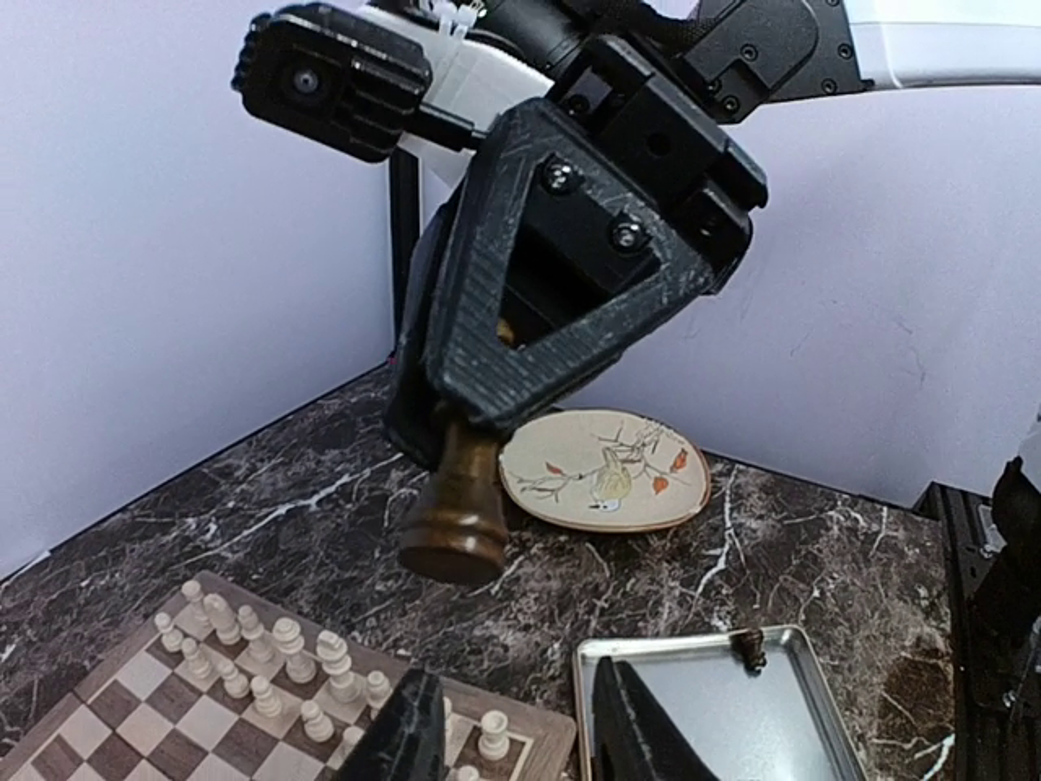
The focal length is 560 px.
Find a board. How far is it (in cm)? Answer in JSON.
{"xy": [142, 719], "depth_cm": 24.3}
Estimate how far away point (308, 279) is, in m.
0.64
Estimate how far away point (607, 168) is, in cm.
13.0
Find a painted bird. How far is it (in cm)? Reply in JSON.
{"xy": [612, 480], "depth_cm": 50.7}
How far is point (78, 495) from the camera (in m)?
0.43
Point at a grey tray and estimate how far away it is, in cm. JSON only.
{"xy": [768, 724], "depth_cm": 28.2}
